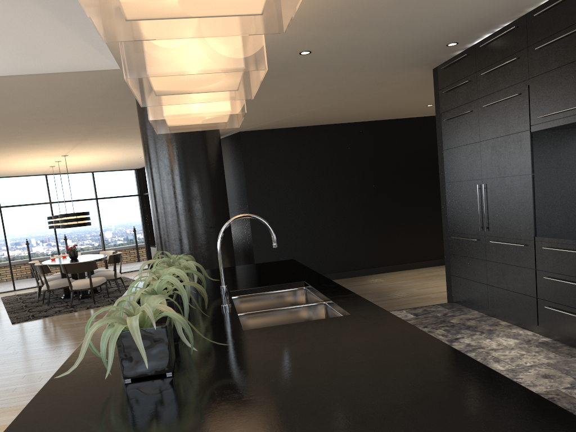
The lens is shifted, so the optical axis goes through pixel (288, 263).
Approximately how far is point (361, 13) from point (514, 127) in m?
1.60

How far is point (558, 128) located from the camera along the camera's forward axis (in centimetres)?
378

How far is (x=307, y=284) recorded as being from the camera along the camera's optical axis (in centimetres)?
270

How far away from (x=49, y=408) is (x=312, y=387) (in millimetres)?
682

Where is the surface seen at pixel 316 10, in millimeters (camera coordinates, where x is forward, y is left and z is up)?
(3262, -190, 1663)

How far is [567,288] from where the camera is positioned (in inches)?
144

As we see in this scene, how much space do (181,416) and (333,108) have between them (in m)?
6.57

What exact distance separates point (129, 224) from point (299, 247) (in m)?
6.47

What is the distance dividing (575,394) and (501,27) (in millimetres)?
2941

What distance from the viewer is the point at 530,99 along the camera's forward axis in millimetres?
3817

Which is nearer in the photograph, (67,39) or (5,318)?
(67,39)

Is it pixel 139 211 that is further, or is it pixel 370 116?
pixel 139 211

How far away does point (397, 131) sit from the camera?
8.85 metres

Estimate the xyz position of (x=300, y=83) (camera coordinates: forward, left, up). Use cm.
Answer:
(532, -13, 193)

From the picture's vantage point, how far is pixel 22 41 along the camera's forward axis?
3.96 metres

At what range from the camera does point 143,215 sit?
13.4 m

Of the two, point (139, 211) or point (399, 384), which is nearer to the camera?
point (399, 384)

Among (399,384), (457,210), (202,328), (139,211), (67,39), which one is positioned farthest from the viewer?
(139,211)

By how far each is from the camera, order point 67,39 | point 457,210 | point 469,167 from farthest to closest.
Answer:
1. point 457,210
2. point 469,167
3. point 67,39

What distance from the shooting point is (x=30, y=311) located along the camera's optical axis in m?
8.83

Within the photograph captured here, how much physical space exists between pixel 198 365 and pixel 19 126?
5.80 meters

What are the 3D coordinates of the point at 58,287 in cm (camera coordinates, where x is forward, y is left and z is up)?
(927, 429, -45)

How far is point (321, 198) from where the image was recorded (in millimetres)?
8750
